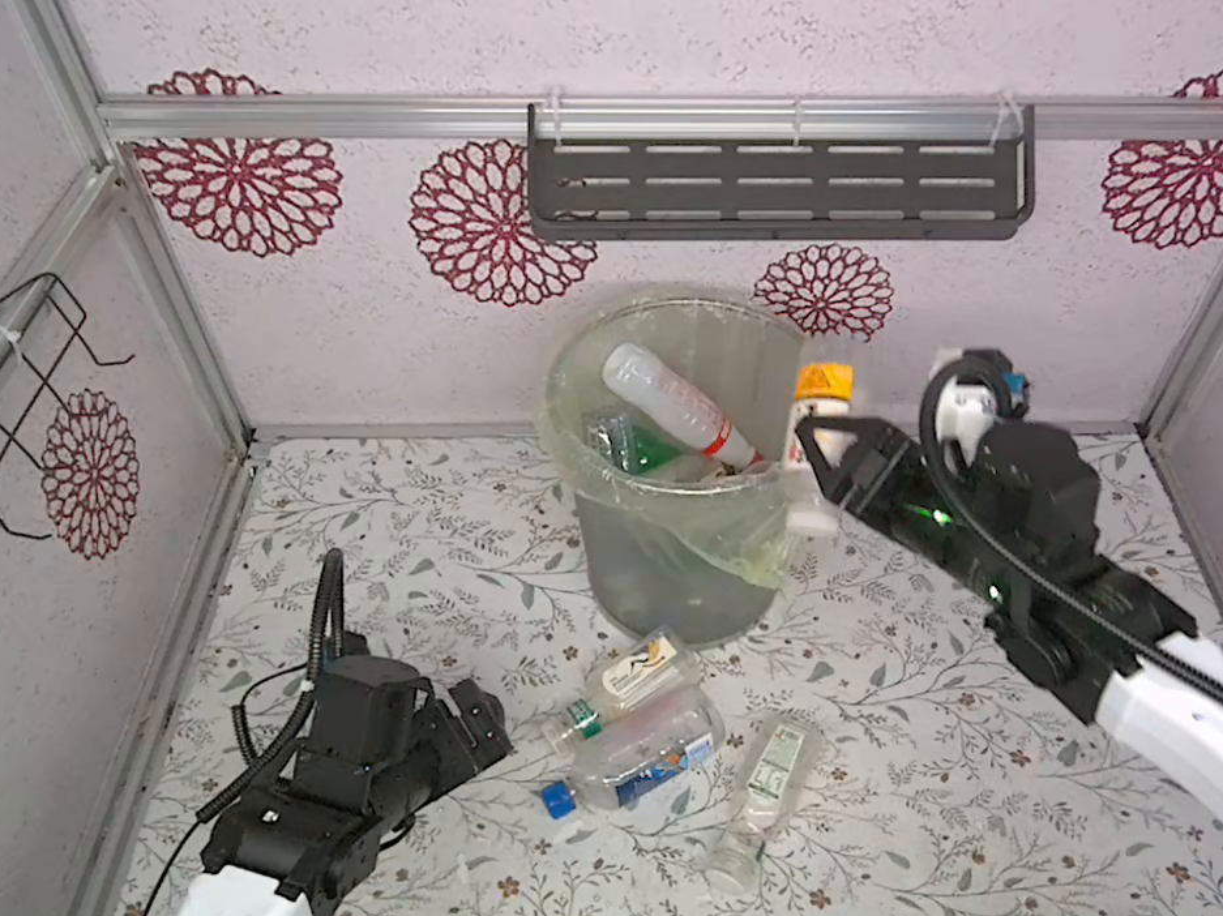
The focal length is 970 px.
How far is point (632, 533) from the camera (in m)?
0.905
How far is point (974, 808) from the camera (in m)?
0.922
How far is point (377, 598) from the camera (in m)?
1.076
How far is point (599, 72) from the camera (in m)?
0.928
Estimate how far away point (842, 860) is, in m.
0.886
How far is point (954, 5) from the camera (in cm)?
88.6
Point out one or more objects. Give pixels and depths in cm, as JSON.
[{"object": "grey mesh waste bin", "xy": [662, 589], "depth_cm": 103.3}]
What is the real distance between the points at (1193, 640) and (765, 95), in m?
0.659
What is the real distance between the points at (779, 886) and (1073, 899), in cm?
26.2
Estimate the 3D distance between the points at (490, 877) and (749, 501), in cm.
41.6
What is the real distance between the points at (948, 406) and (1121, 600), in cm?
17.8
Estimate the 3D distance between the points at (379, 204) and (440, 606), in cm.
43.6
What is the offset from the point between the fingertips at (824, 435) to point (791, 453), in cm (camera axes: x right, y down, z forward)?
-2.8, 1.5, -2.0
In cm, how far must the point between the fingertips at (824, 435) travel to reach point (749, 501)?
9.4
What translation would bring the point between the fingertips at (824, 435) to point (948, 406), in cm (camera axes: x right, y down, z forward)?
7.1, -1.2, -8.0
